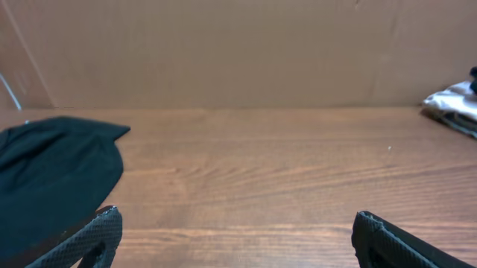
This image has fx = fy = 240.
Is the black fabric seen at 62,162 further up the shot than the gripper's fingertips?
Yes.
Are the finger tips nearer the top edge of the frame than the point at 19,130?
No.
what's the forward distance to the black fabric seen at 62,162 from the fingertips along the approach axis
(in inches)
Roughly 9.9 inches.
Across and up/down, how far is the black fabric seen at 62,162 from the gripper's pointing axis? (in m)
Move 0.281 meters left and 0.135 meters down.
